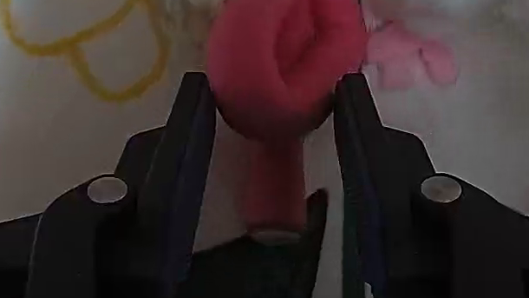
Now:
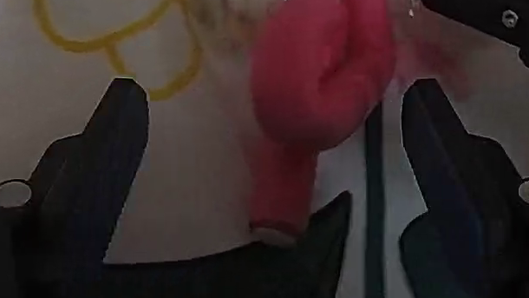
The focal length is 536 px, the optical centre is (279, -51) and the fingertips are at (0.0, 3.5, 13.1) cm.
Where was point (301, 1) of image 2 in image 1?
out of view
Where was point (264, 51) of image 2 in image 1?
[221, 44]
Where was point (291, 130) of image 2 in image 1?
[255, 123]
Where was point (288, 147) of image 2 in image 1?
[260, 140]
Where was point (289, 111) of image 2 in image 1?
[251, 104]
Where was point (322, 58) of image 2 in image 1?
[282, 47]
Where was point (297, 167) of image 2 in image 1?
[280, 159]
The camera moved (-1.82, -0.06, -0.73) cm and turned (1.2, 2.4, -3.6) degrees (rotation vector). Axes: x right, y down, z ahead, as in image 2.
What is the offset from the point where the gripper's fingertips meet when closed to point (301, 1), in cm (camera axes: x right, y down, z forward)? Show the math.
Match in image 1: out of view, so can't triangulate
Depth ≈ 13.8 cm
Right of the camera = (x - centre x) * depth / focal length = (301 - 279) * 13.8 / 536 = 0.6 cm
Down from the camera = (y - centre y) * depth / focal length = (1 - (-51)) * 13.8 / 536 = 1.3 cm
From the fingertips = (right, down, depth) - fingertips = (0.6, 1.3, 13.8) - (0.0, 3.5, 13.1) = (0.6, -2.2, 0.7) cm
Between the fingers? no
